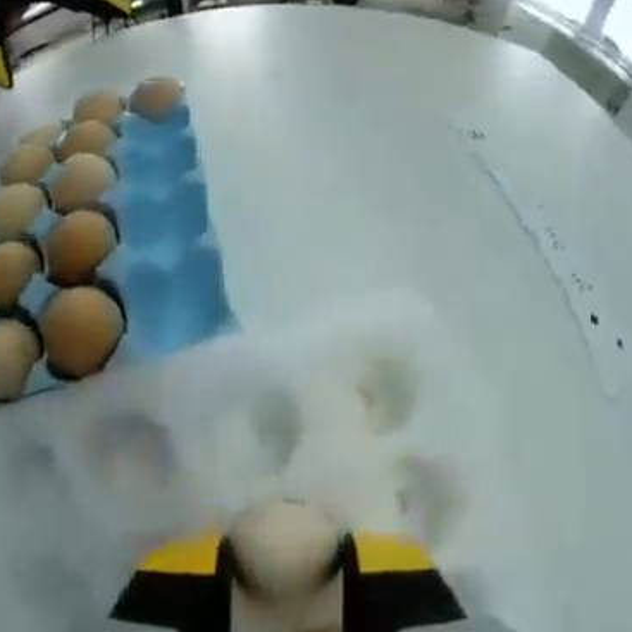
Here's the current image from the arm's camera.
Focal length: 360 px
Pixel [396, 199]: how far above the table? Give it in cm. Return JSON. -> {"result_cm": 0.0}
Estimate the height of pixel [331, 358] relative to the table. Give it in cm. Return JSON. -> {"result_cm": 2.5}
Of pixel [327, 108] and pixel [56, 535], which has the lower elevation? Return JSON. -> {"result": "pixel [327, 108]"}
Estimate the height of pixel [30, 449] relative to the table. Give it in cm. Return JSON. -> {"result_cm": 2.5}
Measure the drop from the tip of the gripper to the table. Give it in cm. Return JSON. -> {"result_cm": 2.1}
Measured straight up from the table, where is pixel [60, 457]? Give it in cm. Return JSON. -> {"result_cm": 2.5}
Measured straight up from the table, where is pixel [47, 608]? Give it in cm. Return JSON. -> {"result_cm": 1.6}
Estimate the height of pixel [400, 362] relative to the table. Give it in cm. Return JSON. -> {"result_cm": 2.1}
